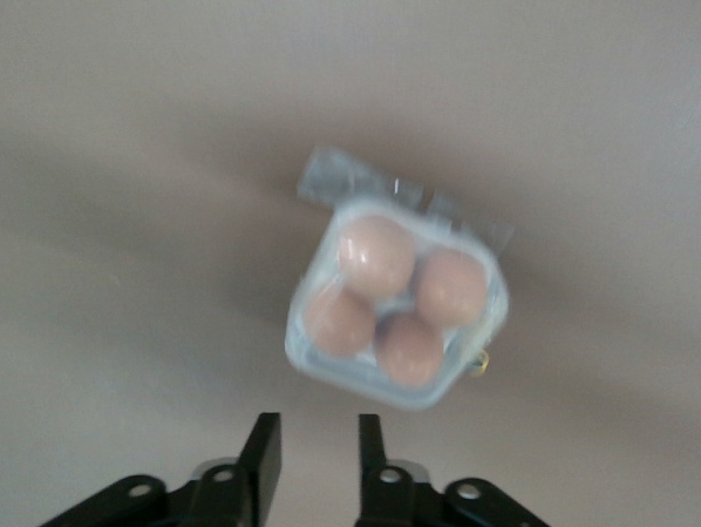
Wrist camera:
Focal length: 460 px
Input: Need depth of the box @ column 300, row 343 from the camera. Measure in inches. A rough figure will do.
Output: approximately 11 in
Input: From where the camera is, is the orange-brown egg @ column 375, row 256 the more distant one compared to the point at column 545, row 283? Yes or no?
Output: no
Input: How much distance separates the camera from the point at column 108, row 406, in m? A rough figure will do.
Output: approximately 0.34 m
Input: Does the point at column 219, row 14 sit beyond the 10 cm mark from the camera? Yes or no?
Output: yes
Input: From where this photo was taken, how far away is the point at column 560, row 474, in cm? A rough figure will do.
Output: approximately 39 cm
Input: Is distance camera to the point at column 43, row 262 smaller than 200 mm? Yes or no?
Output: no
